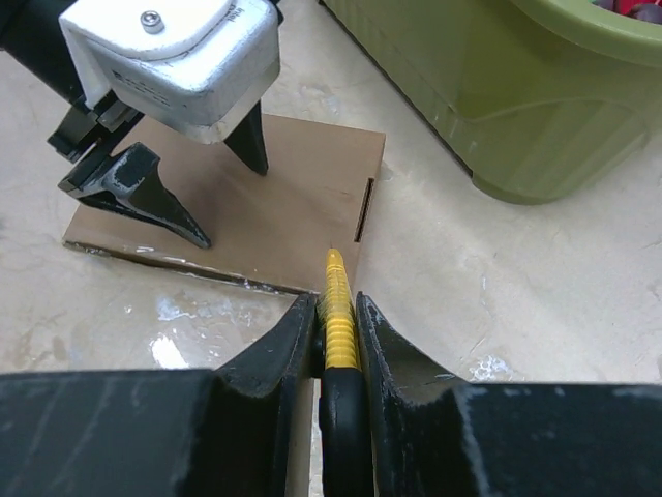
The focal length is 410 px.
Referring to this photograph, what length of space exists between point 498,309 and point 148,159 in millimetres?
234

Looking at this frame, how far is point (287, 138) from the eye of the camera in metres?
0.298

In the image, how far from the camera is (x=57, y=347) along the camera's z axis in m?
0.281

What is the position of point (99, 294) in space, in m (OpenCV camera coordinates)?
(-0.175, 0.029, 0.294)

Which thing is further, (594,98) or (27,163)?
(27,163)

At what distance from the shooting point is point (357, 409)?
9.0 centimetres

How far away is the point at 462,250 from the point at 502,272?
0.032 metres

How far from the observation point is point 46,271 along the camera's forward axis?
302 mm

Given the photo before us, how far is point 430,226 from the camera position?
30.5 centimetres

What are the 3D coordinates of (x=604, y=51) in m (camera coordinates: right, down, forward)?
(0.099, -0.076, 0.150)

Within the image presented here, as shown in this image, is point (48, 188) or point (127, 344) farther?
point (48, 188)

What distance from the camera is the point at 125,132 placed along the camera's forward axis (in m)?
0.194

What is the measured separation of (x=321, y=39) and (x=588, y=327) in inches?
12.92

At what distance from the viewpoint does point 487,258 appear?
295 millimetres

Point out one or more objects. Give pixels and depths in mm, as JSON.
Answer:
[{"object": "yellow-and-black utility knife", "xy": [340, 322], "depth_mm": 122}]

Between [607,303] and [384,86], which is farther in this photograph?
[384,86]

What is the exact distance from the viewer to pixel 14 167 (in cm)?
33.7

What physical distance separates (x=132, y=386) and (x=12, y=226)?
1.223 feet
